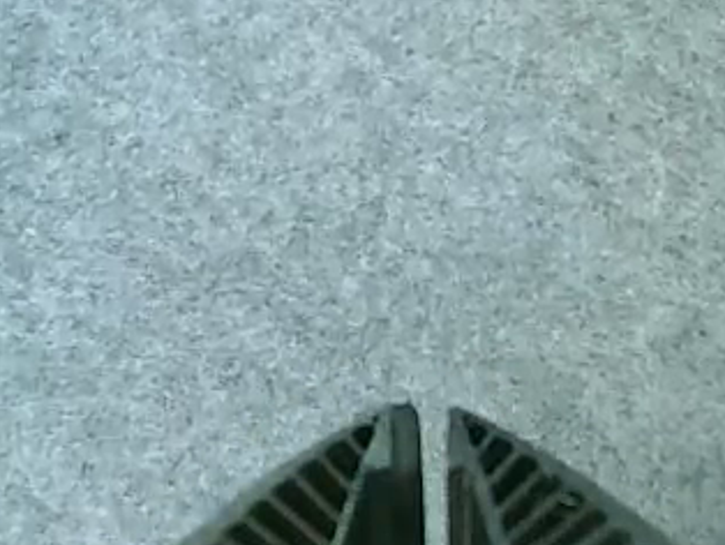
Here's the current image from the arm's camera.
What's the distance from my viewpoint to pixel (x=539, y=377)? Use a full sentence.
Answer: From the lens, pixel (x=539, y=377) is about 29.4 centimeters away.
What's the distance from my viewpoint to pixel (x=407, y=303)? Use a full sentence.
Answer: From the lens, pixel (x=407, y=303) is about 30.8 centimeters away.
What's the distance from my viewpoint to pixel (x=587, y=407)? Use a full sentence.
Answer: From the lens, pixel (x=587, y=407) is about 28.9 centimeters away.
What's the distance from my viewpoint to pixel (x=453, y=285)? Use a full sentence.
Answer: From the lens, pixel (x=453, y=285) is about 30.8 centimeters away.
What's the distance from my viewpoint to pixel (x=268, y=502)? Use a full sentence.
Answer: From the lens, pixel (x=268, y=502) is about 11.4 centimeters away.
What's the distance from my viewpoint to pixel (x=38, y=525)? Use a full sentence.
Answer: From the lens, pixel (x=38, y=525) is about 29.4 centimeters away.
what is distance of pixel (x=474, y=75) to the camera
Use a full sentence.
Answer: Pixel (x=474, y=75) lies at roughly 33.5 centimeters from the camera.
